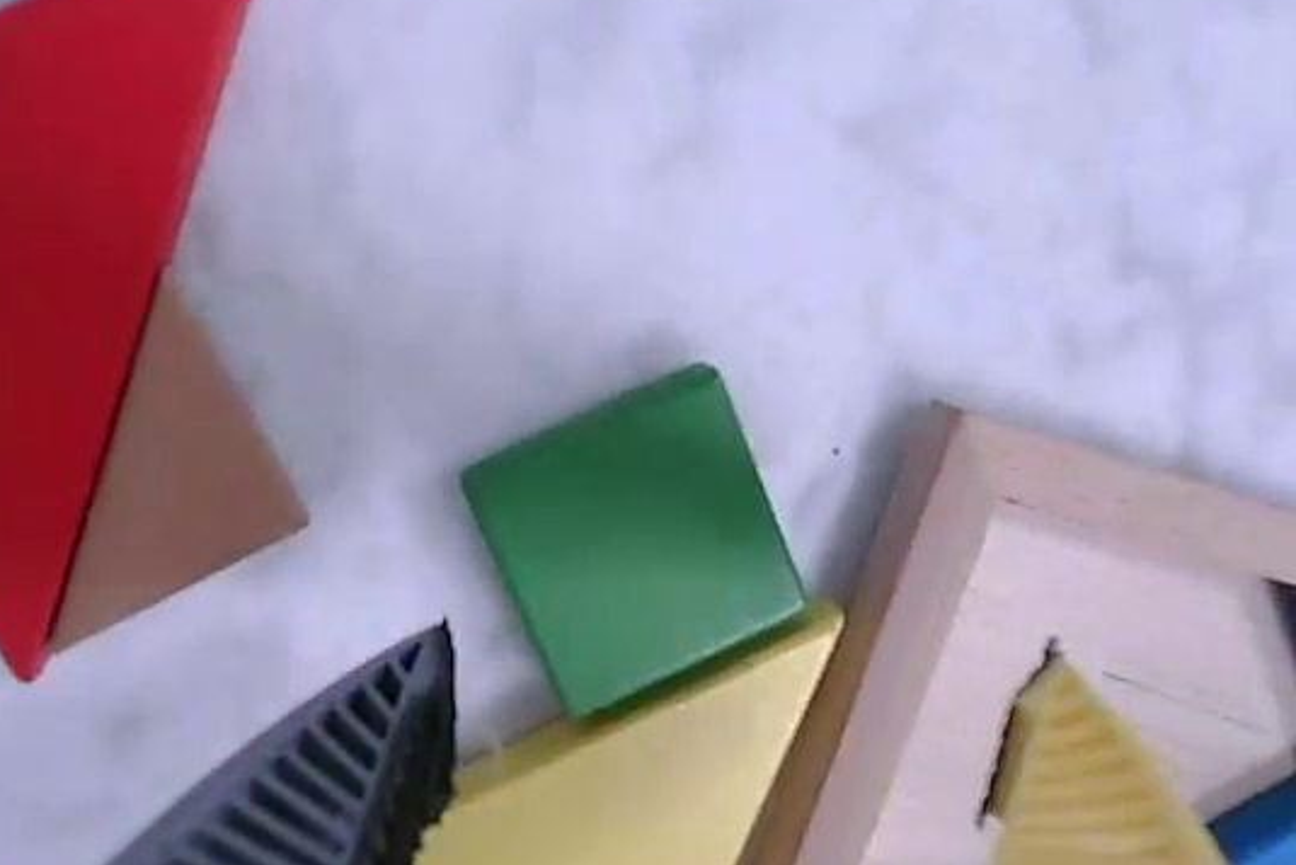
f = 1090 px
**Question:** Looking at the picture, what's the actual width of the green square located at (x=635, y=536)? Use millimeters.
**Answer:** Probably around 34 millimeters.

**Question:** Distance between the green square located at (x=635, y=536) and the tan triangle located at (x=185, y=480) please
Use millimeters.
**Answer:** It's about 55 millimeters.

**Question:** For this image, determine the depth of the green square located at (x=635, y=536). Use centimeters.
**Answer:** I'd estimate 13.7 centimeters.

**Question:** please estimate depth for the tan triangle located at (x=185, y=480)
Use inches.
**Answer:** Looks like 5.0 inches.

